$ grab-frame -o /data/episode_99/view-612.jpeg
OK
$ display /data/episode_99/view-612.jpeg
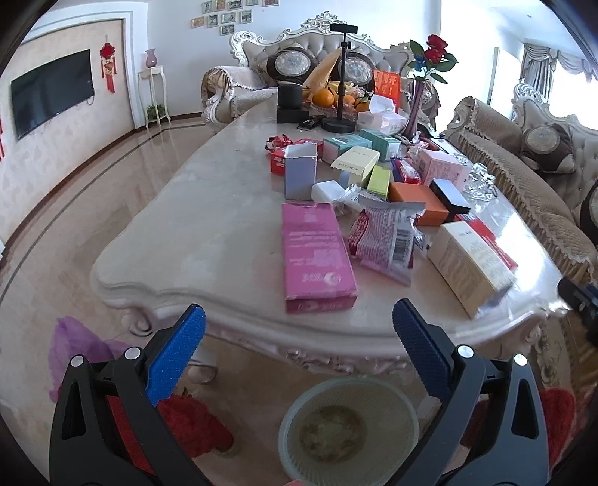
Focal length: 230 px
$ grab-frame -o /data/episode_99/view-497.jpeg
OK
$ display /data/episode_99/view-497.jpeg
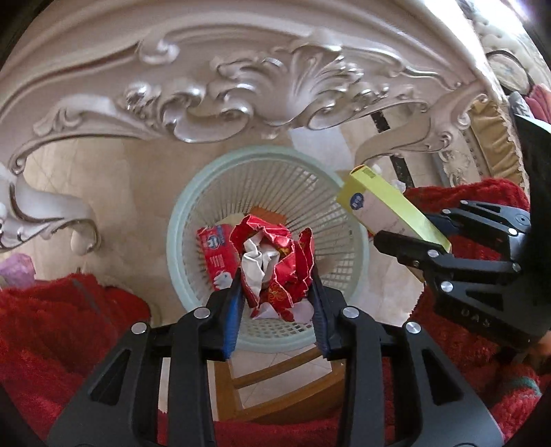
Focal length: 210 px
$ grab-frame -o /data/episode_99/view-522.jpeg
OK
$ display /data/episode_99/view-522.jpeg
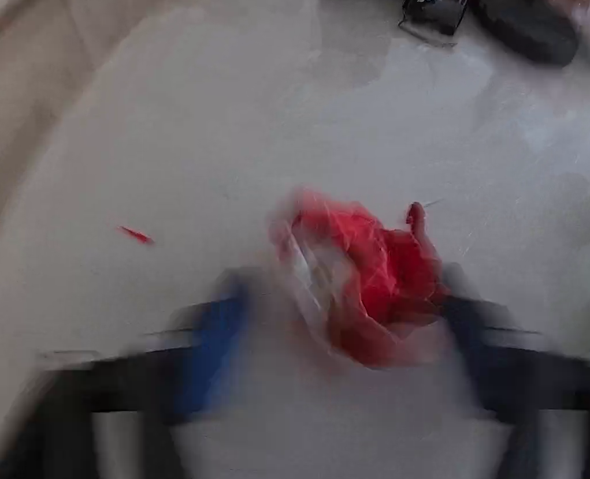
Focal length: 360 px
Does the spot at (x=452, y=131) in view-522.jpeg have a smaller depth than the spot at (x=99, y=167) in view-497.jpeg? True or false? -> True
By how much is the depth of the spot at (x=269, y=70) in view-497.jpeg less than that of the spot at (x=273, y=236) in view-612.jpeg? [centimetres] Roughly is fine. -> 14 centimeters
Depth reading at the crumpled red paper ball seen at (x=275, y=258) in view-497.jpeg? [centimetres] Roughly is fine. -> 9 centimeters
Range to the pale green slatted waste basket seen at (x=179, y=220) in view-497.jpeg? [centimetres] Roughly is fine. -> 21 centimeters
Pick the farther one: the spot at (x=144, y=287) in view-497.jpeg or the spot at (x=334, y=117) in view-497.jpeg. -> The spot at (x=144, y=287) in view-497.jpeg
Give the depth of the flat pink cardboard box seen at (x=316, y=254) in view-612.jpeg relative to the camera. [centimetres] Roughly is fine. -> 20 centimeters
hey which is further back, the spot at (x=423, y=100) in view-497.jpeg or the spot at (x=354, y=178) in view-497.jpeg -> The spot at (x=423, y=100) in view-497.jpeg
